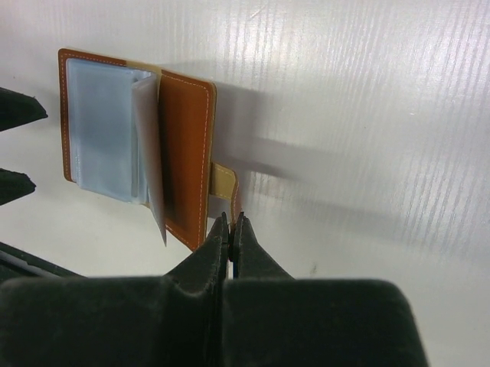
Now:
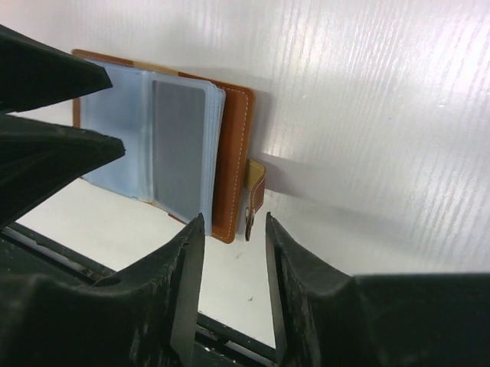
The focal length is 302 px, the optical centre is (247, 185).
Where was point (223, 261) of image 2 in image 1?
hidden
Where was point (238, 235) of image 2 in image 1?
hidden
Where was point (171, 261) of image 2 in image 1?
on the gripper
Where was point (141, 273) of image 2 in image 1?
on the gripper
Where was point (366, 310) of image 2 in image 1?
on the gripper
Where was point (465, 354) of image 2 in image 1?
on the gripper
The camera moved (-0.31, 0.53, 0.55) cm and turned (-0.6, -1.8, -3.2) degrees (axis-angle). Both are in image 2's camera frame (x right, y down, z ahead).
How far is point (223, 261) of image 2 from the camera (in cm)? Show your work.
In image 1: hidden, so can't triangulate
Estimated depth ≈ 22.6 cm
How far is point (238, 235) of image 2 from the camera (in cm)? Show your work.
In image 1: hidden, so can't triangulate
Estimated depth ≈ 21.4 cm
